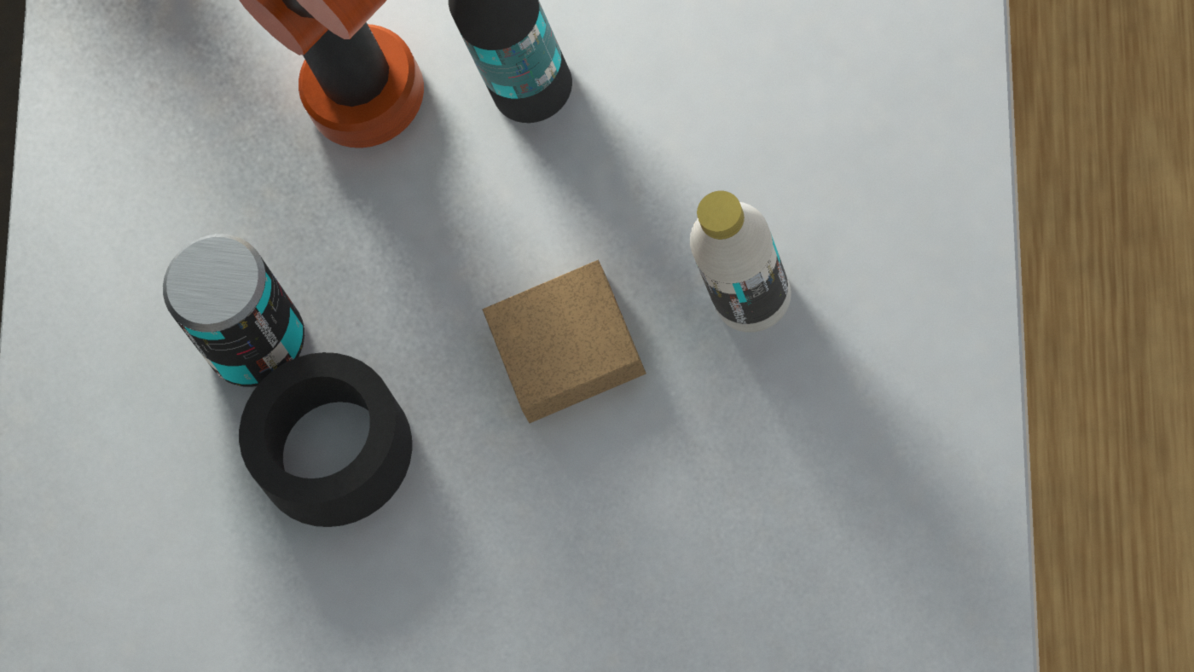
Range to point (539, 19)? Answer in cm.
roughly 251 cm
In the actual world, the can at (233, 309) is how far from the box at (564, 341)? Answer in cm.
roughly 23 cm
Depth of the can at (233, 309) from the viewer? Answer in cm.
roughly 247 cm
The bottle at (739, 263) and point (443, 644): distance? Answer in cm.
roughly 33 cm
What's the distance to the bottle at (739, 263) from the camera position? Answer in cm.
roughly 241 cm
